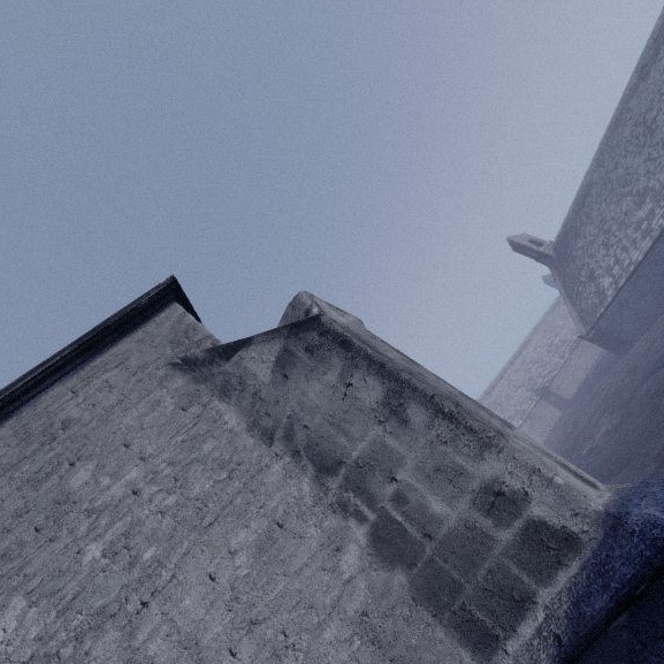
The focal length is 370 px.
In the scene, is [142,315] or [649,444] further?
[649,444]

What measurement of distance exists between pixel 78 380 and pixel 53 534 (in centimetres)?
172

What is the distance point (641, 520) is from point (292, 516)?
94.7 inches

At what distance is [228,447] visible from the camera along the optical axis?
11.9 feet

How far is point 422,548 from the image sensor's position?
276cm

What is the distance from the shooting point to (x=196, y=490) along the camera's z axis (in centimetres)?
341

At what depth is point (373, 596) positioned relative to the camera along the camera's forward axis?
9.16 feet

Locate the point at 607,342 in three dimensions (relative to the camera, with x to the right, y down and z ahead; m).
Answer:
(21.45, 0.85, 29.27)

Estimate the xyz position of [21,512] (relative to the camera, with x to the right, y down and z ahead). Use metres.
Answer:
(-2.99, 1.74, 3.45)

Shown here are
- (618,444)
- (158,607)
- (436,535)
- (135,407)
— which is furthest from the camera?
(618,444)

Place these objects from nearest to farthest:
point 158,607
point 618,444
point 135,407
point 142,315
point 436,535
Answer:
point 436,535, point 158,607, point 135,407, point 142,315, point 618,444

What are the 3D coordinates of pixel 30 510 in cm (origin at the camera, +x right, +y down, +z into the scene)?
(-290, 172, 345)

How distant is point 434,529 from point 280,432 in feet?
5.21

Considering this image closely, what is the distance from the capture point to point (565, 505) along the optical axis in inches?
89.5

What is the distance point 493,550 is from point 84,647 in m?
3.15

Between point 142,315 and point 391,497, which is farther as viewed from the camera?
point 142,315

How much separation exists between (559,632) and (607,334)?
33702 mm

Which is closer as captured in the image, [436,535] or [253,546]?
[436,535]

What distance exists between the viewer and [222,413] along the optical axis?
3.87 meters

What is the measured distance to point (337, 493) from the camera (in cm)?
319

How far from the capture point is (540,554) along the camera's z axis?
92.3 inches

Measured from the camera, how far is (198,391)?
406 cm

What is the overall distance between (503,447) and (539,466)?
0.73ft
